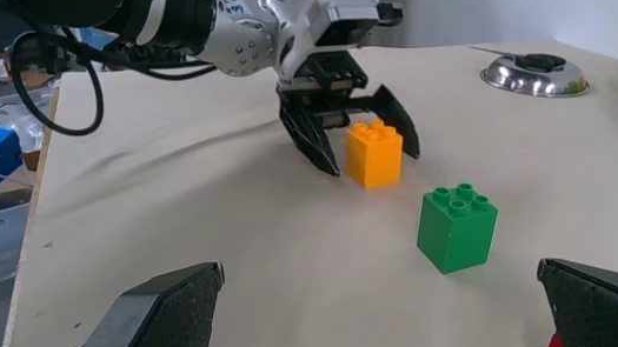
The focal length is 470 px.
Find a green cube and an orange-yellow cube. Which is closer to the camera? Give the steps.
Green cube: at (458, 217), depth: about 26.6 cm
Orange-yellow cube: at (374, 145), depth: about 34.7 cm
Depths: 26.6 < 34.7
Answer: green cube
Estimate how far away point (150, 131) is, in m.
0.456
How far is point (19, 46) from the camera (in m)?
0.298
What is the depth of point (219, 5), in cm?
35.9
